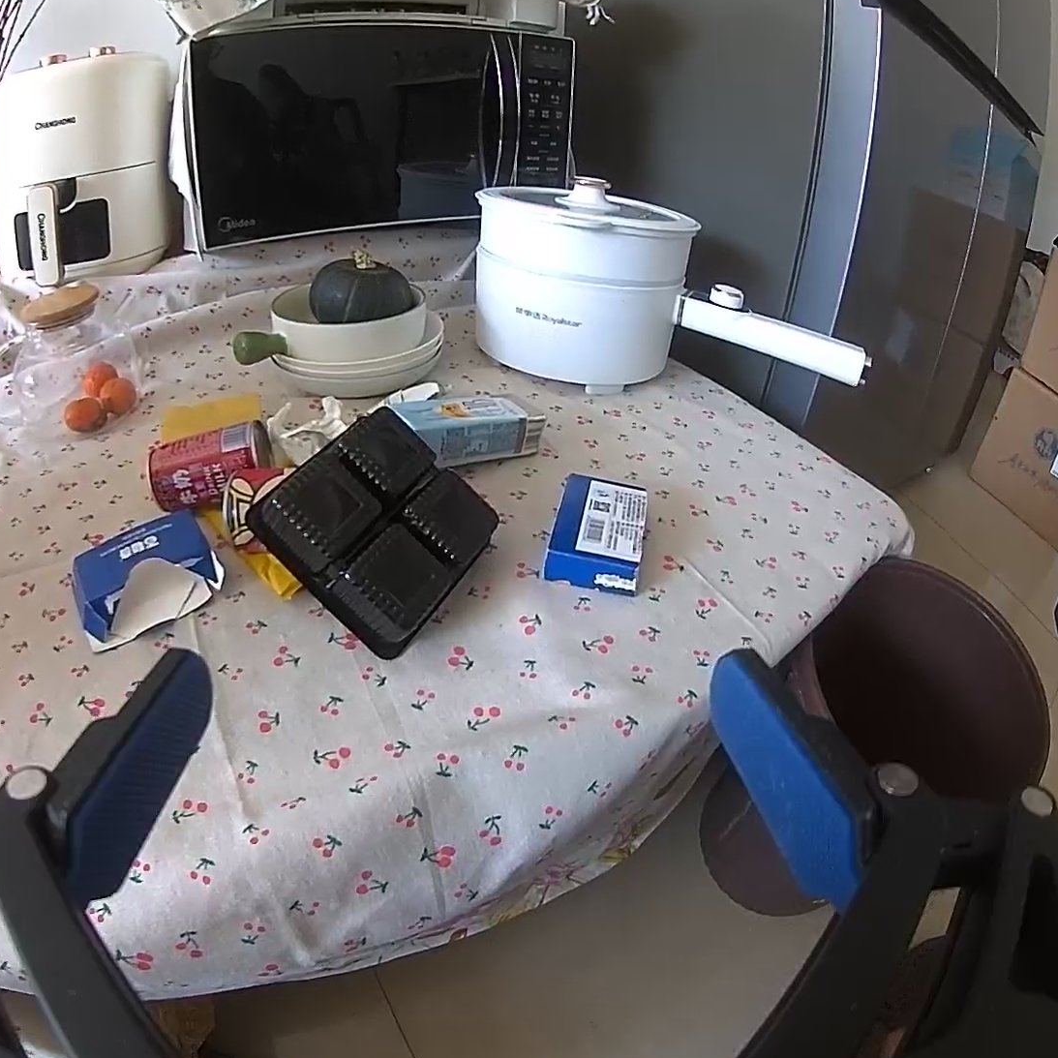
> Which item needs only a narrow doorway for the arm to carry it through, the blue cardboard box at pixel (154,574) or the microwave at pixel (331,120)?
the blue cardboard box
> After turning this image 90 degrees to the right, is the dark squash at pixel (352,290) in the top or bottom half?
top
